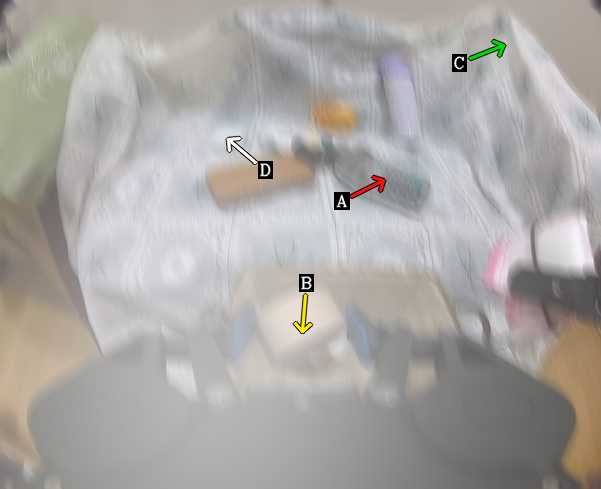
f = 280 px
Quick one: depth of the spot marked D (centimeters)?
44.6
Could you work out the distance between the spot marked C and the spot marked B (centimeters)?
78.9
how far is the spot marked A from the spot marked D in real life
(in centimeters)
26.7
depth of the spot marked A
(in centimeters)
41.2
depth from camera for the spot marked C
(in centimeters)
41.9
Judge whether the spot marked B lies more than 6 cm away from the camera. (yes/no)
Yes
